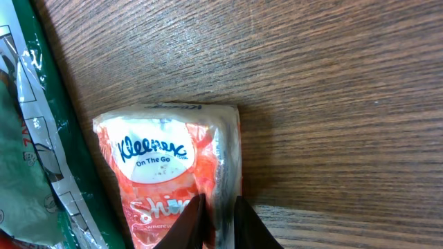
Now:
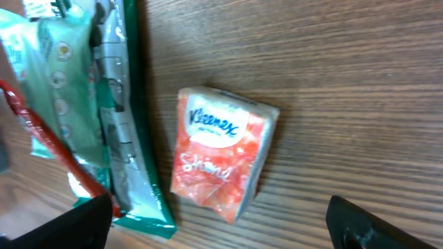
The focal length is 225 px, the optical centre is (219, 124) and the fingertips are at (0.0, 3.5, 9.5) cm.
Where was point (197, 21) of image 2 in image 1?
[121, 58]
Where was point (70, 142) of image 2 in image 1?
[3, 228]
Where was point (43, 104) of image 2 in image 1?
out of view
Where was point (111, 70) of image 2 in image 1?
[34, 134]
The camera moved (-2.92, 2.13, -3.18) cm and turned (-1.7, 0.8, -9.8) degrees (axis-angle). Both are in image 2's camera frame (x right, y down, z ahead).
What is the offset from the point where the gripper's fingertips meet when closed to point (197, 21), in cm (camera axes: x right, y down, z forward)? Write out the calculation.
In image 1: (121, 58)
Lens distortion: small
Without the rotation = (121, 58) rotated by (1.7, -0.8, 9.8) degrees = (130, 34)
Parallax in x = 130 - 197 = -67 px
Pixels from centre = 130 - 219 = -89 px
Depth = (focal length · move right - pixels from centre · move ahead) / parallax = (225 · (-2.92) - (-89) · (-3.18)) / (-67) = (-657 - 283.02) / (-67) = -940.02 / (-67) = 14.0 cm
Right of the camera = (x - centre x) · depth / focal length = (197 - 219) · 14.0 / 225 = -1.4 cm
Down from the camera = (y - centre y) · depth / focal length = (21 - 124) · 14.0 / 225 = -6.4 cm
Offset = (right, down, depth) - fingertips = (-1.4, -6.4, 14.0) - (0.0, 3.5, 9.5) = (-1.4, -9.9, 4.5) cm
If I closed now, would that point be between the fingertips? no
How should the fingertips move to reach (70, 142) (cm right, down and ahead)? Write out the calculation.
In image 1: (3, 228)
Lens distortion: small
Without the rotation = (3, 228) rotated by (1.7, -0.8, 9.8) degrees = (-15, 183)
Parallax in x = -15 - 70 = -85 px
Pixels from centre = -15 - 219 = -234 px
Depth = (focal length · move right - pixels from centre · move ahead) / parallax = (225 · (-2.92) - (-234) · (-3.18)) / (-85) = (-657 - 744.12) / (-85) = -1401.12 / (-85) = 16.5 cm
Right of the camera = (x - centre x) · depth / focal length = (70 - 219) · 16.5 / 225 = -10.9 cm
Down from the camera = (y - centre y) · depth / focal length = (142 - 124) · 16.5 / 225 = 1.3 cm
Offset = (right, down, depth) - fingertips = (-10.9, 1.3, 16.5) - (0.0, 3.5, 9.5) = (-10.9, -2.2, 7.0) cm
If I closed now, would that point be between the fingertips? no
